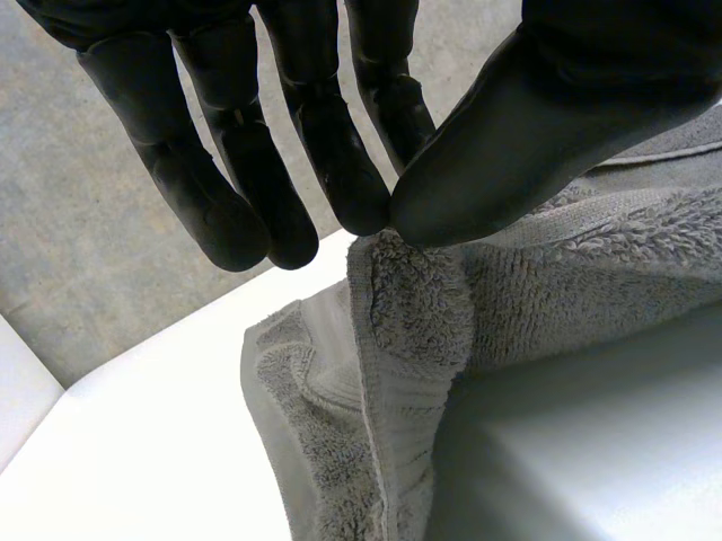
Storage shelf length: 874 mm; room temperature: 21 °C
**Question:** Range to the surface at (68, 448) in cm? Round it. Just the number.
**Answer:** 45

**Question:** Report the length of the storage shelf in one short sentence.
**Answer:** The storage shelf is 874 mm long.

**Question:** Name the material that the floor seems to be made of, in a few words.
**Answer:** Concrete, by the look of it

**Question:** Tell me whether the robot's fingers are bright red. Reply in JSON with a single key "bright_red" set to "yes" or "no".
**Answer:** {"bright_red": "no"}

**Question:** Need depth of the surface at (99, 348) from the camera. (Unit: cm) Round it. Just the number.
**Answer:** 70

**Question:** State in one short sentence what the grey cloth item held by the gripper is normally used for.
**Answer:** It is normally used for drying things or wiping them clean.

